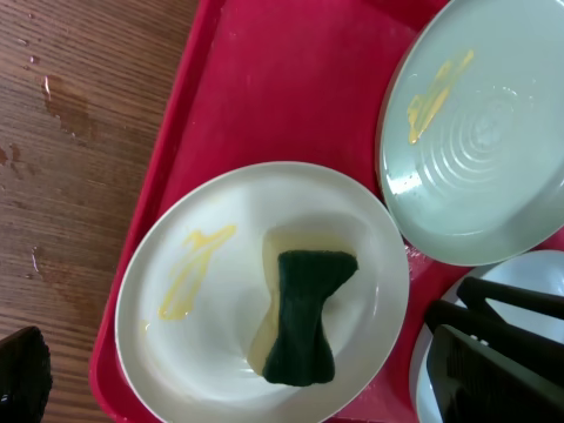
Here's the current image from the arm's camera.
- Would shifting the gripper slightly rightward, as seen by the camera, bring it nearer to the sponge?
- yes
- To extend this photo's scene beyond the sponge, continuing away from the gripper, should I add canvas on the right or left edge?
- right
